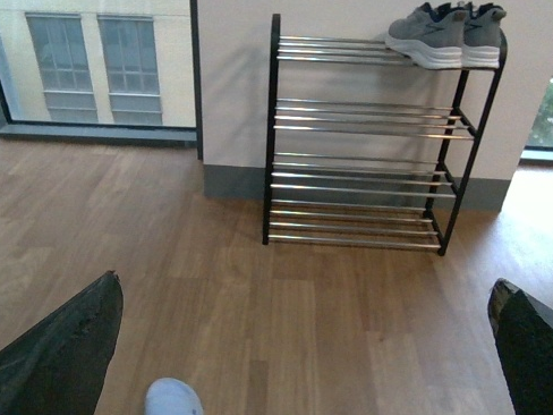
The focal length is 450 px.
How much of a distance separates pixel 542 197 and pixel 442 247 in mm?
473

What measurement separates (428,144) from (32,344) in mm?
1226

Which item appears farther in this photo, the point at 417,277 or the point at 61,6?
the point at 61,6

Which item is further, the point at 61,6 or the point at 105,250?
the point at 61,6

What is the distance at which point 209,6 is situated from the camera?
99.5 centimetres

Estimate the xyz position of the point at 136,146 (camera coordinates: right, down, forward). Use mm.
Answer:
(-507, -219, 1615)

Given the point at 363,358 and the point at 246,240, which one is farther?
the point at 246,240

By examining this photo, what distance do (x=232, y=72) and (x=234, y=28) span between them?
10.2 centimetres

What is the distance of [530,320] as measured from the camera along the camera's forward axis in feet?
0.285

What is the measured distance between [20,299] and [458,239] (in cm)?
104.4

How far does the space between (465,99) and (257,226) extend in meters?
0.612

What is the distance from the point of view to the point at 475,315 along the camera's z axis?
0.958 meters

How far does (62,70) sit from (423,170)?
133.8 centimetres

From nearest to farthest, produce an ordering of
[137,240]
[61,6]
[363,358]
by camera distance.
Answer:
[363,358]
[137,240]
[61,6]

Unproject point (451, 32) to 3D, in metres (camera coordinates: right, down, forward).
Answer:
(0.314, -0.314, 0.808)

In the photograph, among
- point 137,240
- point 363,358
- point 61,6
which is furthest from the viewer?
point 61,6

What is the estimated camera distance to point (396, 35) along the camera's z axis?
3.017ft

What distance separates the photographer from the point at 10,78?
1.672 meters

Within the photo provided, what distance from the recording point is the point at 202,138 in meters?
1.285

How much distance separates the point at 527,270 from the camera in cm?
108.1

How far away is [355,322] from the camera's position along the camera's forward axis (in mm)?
934

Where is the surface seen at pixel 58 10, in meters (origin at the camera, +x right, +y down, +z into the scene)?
(-0.770, -0.694, 1.542)

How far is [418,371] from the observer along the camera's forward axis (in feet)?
2.790
